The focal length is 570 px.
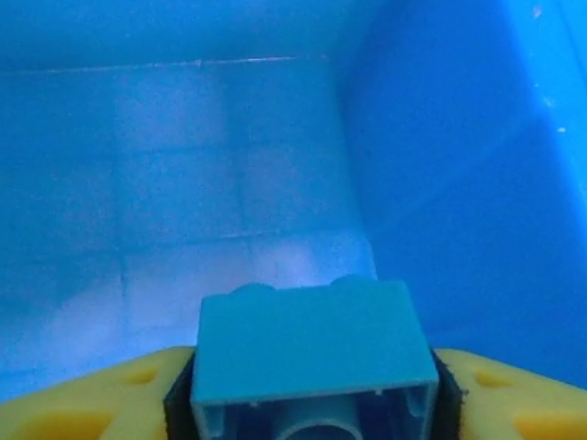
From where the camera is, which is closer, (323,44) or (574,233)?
(574,233)

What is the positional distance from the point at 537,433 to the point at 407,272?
0.103 metres

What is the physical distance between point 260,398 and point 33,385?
125 mm

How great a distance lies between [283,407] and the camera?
0.269 feet

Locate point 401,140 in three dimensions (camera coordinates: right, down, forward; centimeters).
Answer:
(3.2, -2.3, 16.5)

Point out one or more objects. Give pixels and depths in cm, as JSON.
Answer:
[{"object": "blue brick", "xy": [310, 348], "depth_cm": 7.9}]

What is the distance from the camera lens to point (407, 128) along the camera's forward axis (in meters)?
0.160

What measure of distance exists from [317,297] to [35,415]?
0.039m

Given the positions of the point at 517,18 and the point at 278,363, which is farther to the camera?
the point at 517,18

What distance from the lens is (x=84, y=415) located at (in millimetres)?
73

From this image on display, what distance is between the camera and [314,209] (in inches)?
7.98

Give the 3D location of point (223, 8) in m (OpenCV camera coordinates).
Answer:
(-0.022, -0.068, 0.177)

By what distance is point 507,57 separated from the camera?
0.362 feet

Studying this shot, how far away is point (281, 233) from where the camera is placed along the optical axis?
0.198m

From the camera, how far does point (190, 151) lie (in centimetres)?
20.1

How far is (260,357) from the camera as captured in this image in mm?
79

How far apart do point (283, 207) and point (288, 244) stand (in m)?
0.013

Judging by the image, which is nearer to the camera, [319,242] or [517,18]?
[517,18]
